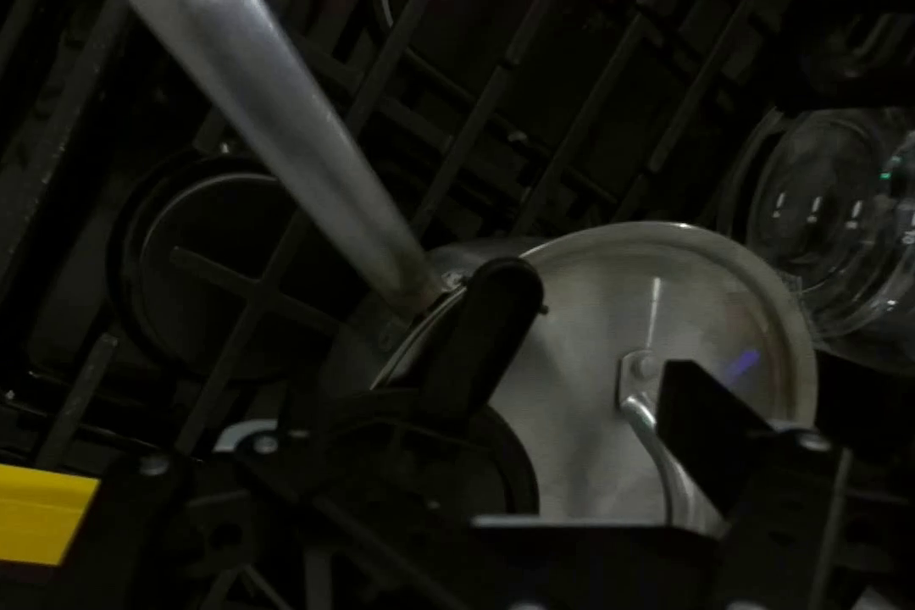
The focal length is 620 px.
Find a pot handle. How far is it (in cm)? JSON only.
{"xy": [224, 39], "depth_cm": 15.3}
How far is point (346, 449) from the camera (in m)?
0.20
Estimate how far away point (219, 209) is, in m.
0.31
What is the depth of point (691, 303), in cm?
22.5
